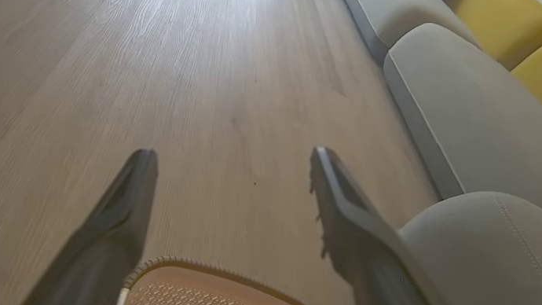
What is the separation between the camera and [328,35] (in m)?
1.87

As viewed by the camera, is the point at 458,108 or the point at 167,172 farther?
the point at 458,108

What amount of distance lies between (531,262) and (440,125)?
876 millimetres

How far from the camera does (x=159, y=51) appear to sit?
39.88 inches

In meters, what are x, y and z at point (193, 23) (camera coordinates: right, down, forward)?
(-0.254, -0.419, 1.211)

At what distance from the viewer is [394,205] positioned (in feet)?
3.85

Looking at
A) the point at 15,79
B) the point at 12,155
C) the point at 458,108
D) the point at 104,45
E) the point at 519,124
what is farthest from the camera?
the point at 458,108

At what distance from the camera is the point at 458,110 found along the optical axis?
54.34 inches

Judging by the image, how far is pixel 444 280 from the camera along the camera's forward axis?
699 mm

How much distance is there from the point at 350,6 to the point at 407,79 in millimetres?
917

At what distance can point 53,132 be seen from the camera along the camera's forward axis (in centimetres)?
67.0

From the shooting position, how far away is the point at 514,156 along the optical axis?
45.13 inches

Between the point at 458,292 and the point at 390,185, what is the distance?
588 millimetres

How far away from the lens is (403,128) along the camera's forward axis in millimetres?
1612

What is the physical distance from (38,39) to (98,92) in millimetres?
181

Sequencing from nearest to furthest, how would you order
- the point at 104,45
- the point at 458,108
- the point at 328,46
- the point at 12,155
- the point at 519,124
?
the point at 12,155 → the point at 104,45 → the point at 519,124 → the point at 458,108 → the point at 328,46

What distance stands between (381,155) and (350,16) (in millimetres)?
1330

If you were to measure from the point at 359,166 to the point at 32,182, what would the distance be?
0.90 metres

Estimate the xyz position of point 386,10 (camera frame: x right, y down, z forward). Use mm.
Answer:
(599, -737, 1976)

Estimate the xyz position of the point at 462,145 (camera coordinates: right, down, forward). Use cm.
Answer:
(62.5, -2.7, 130.8)

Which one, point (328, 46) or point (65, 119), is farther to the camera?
point (328, 46)

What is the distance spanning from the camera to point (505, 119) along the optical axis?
4.028ft

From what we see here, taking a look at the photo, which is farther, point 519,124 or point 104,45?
point 519,124
